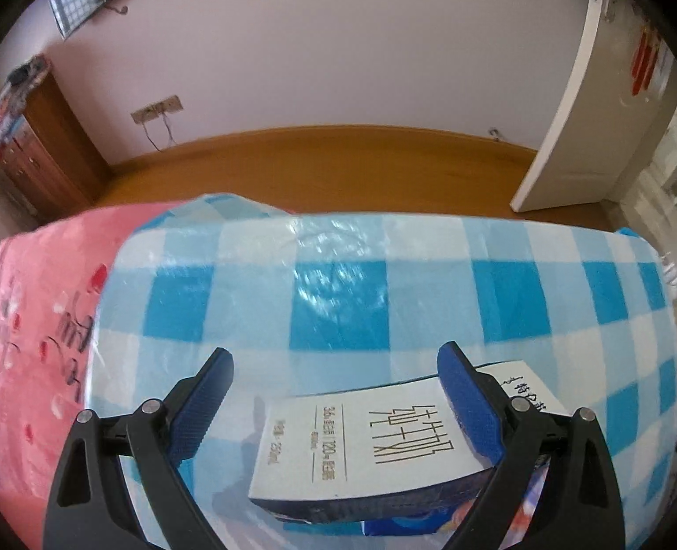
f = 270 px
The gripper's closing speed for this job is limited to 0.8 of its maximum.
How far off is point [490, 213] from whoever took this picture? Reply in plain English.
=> The picture puts point [490, 213] at a depth of 90.2 centimetres.
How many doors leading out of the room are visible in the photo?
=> There is one such door visible.
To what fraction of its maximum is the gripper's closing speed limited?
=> 0.8 of its maximum
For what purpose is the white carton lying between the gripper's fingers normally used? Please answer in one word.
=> Packaging
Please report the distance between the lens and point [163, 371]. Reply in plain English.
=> Looking through the camera, point [163, 371] is about 14.0 centimetres away.
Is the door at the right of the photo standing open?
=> Yes, it is open.
